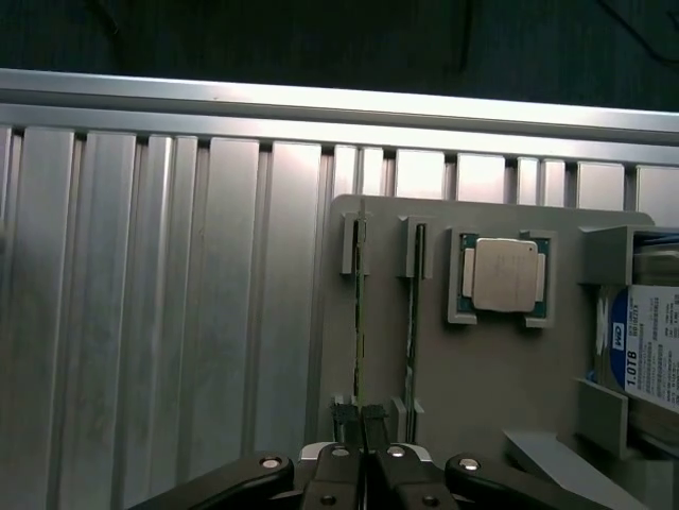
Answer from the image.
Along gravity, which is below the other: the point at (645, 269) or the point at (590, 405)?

The point at (590, 405).

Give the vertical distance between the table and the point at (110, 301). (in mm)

Around 0 millimetres.

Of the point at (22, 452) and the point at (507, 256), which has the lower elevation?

The point at (22, 452).

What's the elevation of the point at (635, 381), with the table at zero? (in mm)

Around 48 millimetres.

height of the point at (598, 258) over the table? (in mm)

Around 23 millimetres.

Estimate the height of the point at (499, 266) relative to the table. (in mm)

Around 22 millimetres.

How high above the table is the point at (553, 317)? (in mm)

Around 19 millimetres.

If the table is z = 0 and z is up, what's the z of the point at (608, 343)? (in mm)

Around 27 millimetres.

